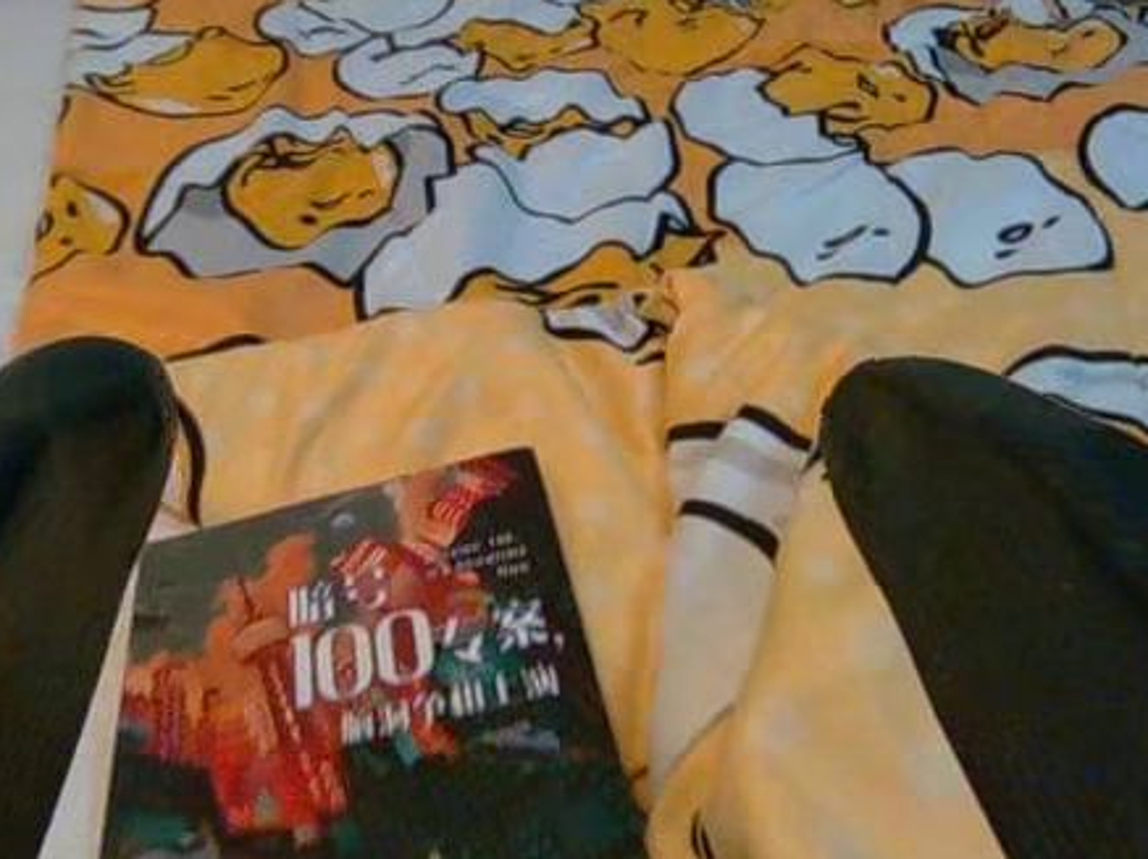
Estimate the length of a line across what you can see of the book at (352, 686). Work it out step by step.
Real size ≈ 14.2 cm
Endpoints: (124, 690), (597, 683)
Size in the image = √((597 - 124)² + (690 - 683)²) = 473 px
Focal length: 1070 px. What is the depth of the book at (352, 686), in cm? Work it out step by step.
Distance = focal length × real size / size in the image = 1070 × 14.2 / 473 = 32.1 cm
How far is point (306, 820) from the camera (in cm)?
28.1
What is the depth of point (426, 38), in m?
0.800
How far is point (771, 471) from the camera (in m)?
0.320
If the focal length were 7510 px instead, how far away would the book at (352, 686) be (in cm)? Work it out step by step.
Distance = focal length × real size / size in the image = 7510 × 14.2 / 473 = 225.5 cm
